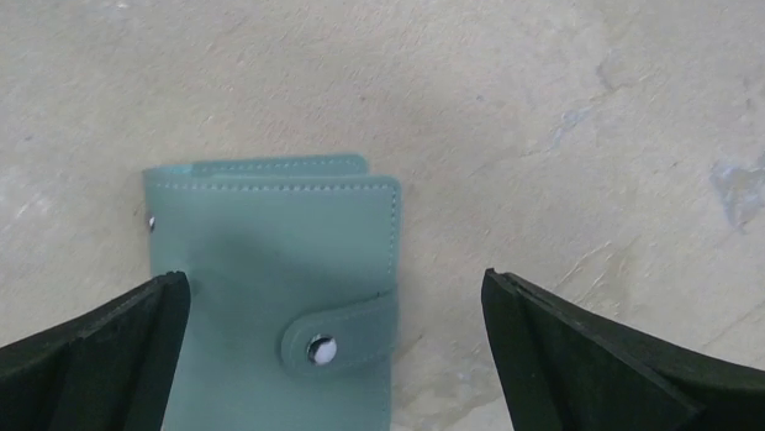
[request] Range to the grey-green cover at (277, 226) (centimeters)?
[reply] The estimated depth of the grey-green cover at (277, 226) from the camera is 16.4 cm.
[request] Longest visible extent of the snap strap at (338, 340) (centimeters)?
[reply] Tip to tip, the snap strap at (338, 340) measures about 4.1 cm.
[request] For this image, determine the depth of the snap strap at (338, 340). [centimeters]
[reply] The picture puts the snap strap at (338, 340) at a depth of 17.1 cm.
